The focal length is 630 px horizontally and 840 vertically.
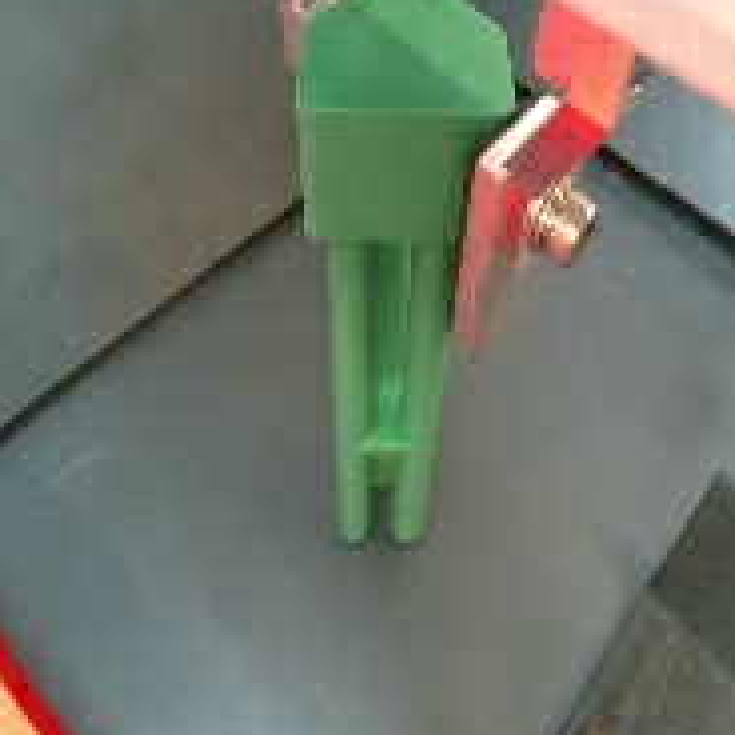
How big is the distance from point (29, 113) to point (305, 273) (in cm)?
12.6

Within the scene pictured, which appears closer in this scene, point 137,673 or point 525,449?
point 137,673

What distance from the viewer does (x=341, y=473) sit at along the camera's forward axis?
0.218 metres

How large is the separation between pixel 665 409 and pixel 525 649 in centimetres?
10.5

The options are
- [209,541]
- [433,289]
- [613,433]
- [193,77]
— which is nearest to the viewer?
[433,289]

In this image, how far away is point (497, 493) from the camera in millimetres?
249

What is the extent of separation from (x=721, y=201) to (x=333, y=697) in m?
0.254

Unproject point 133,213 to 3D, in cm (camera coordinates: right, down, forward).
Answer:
(-10.2, -5.1, 27.4)

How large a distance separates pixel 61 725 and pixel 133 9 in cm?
21.6

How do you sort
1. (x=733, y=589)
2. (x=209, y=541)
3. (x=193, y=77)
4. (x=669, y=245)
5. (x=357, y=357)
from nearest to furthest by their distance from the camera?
(x=357, y=357) → (x=733, y=589) → (x=209, y=541) → (x=193, y=77) → (x=669, y=245)

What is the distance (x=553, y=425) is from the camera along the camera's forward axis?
0.263 m

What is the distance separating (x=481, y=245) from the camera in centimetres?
13.0

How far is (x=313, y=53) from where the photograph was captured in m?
0.138

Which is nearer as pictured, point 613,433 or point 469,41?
point 469,41

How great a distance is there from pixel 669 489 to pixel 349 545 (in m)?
0.129

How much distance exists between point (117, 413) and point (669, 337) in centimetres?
24.6

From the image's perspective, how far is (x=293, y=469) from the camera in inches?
9.95

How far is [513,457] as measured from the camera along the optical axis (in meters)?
0.256

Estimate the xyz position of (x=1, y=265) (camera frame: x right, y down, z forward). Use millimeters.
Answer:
(-146, -31, 249)

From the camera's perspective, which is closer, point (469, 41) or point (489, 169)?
point (489, 169)

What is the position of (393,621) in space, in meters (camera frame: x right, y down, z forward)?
(0.009, 0.068, 0.224)

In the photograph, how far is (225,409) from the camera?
26.6 cm

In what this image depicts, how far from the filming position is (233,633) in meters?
0.222
